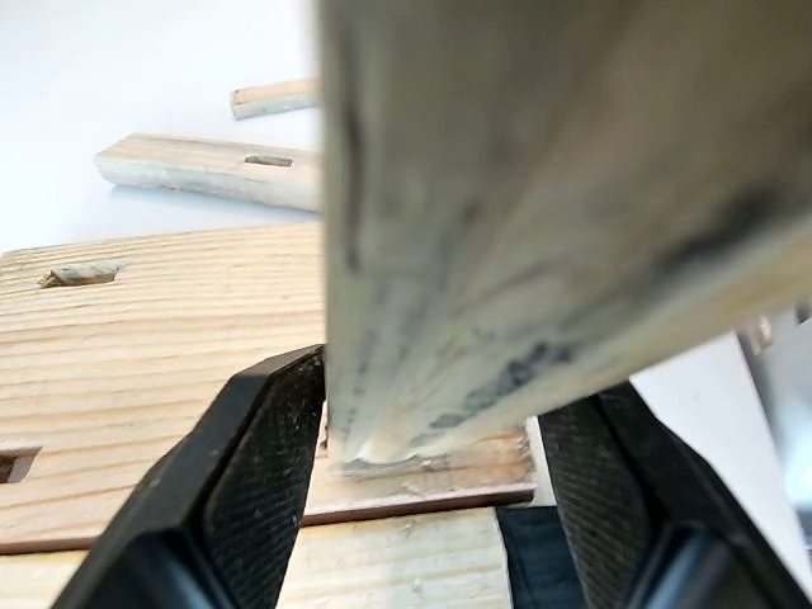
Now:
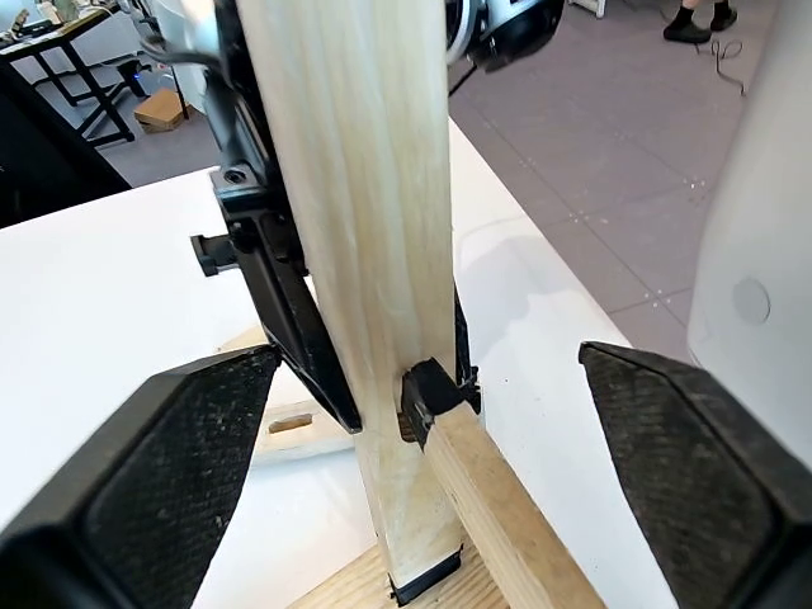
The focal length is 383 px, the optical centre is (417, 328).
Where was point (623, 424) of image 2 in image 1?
on the gripper
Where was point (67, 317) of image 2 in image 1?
[107, 37]
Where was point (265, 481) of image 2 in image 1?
[221, 215]
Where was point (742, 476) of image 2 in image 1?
on the gripper
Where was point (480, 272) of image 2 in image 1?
hidden
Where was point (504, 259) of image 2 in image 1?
hidden
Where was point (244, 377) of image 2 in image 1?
on the gripper
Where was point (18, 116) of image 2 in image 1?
out of view
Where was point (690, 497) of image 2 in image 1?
on the gripper
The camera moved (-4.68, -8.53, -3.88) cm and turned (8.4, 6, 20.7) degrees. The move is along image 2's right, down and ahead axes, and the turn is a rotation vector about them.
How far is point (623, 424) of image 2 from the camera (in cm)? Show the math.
Match in image 1: it moves with the camera, so can't triangulate
Depth by eye ≈ 8.0 cm
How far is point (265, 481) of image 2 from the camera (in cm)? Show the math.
Match in image 1: (221, 215)
Lens distortion: small
Without the rotation = (221, 215) rotated by (-8.4, -6, -20.7) degrees = (153, 354)
Disparity in y = 354 − 481 = -127 px
Pixels from centre = 354 − 328 = 26 px
Depth = (focal length × move down − pixels from centre × move ahead) ÷ disparity = (383 × (-8.53) − 26 × (-3.88)) ÷ (-127) = (-3266.99 − (-100.88)) ÷ (-127) = -3166.11 ÷ (-127) = 24.9 cm
